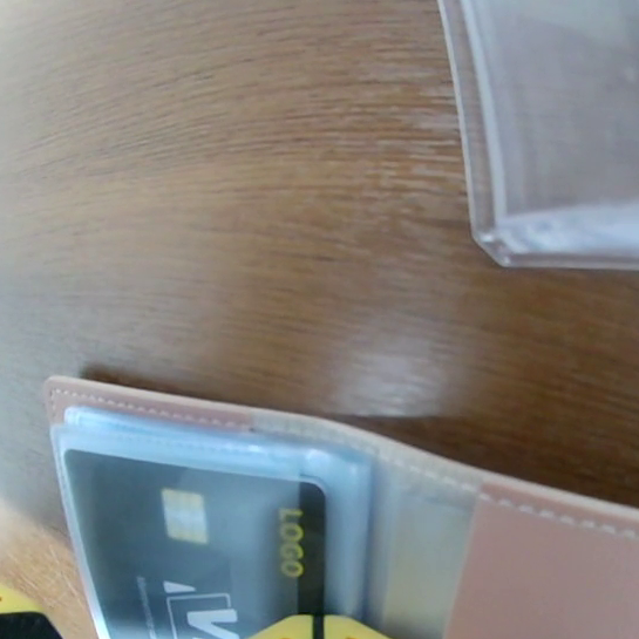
Query: To centre the card holder at [549, 593], which direction would be counterproductive to pan, left or right?
Result: left
Query: Which vertical line of a 3x3 composition grid lies farther from the dark pocketed card at [201, 556]: left or right?
Result: right
